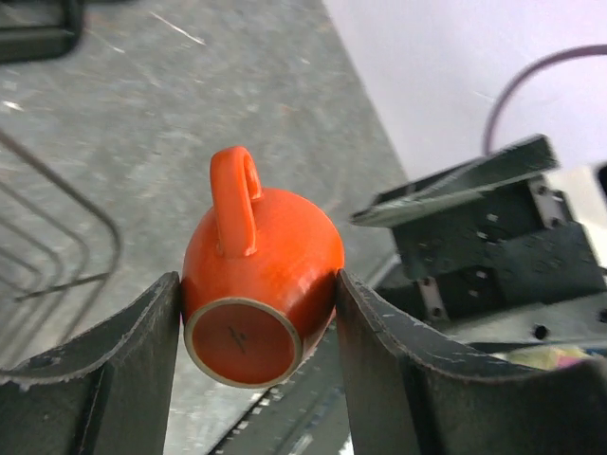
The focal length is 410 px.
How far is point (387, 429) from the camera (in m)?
0.084
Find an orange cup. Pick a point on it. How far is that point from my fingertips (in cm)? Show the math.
Where the fingertips would meet: pixel (265, 280), depth ≈ 14.9 cm
Orange cup: pixel (263, 260), depth ≈ 12.9 cm
Ahead = object depth - fingertip depth = 12.9 - 14.9 = -2.0 cm
Right of the fingertips ≈ 0.0 cm
Down from the fingertips ≈ -0.9 cm
Distance = sqrt(ahead^2 + right^2 + down^2) = sqrt((-2.0)^2 + 0.0^2 + (-0.9)^2) = 2.2 cm
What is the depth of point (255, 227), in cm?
13.7
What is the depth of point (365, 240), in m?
0.608
